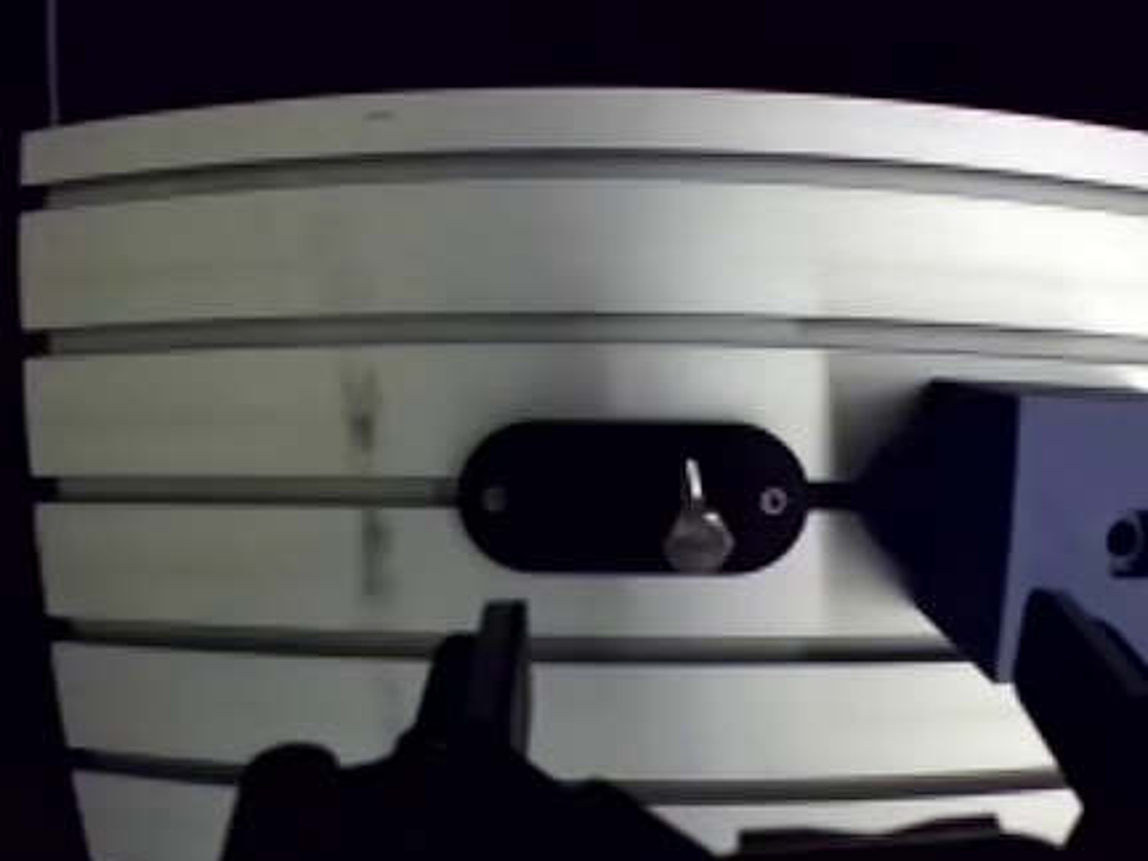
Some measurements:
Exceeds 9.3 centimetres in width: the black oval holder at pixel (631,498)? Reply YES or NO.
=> NO.
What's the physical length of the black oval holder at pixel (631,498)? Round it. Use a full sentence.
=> Based on the photo, the length of the black oval holder at pixel (631,498) is estimated at 10 centimetres.
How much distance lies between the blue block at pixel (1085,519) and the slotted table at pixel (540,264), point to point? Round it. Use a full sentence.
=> distance from the blue block at pixel (1085,519) to the slotted table at pixel (540,264) is roughly 17 centimetres
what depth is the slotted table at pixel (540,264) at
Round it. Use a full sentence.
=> The slotted table at pixel (540,264) sits 30 centimetres from the camera.
